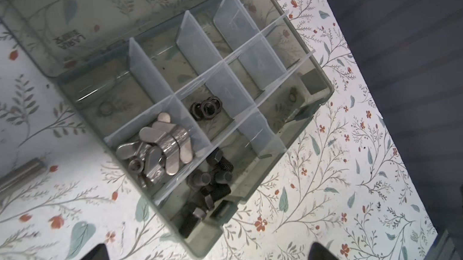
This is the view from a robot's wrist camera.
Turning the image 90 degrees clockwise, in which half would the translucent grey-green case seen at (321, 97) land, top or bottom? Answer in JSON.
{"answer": "bottom"}
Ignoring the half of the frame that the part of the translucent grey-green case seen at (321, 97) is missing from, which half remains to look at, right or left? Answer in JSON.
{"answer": "right"}
